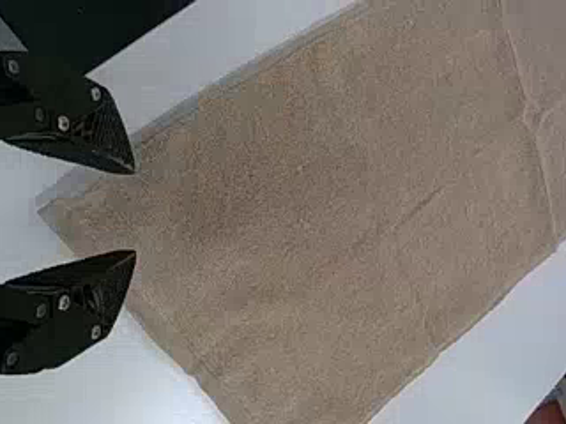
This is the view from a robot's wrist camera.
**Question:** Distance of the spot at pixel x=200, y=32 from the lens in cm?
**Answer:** 25

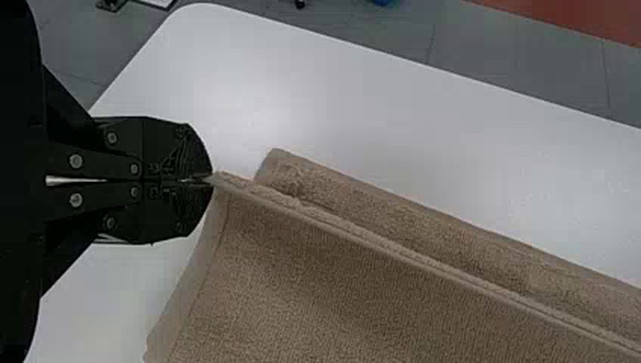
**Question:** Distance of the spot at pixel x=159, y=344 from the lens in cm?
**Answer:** 20

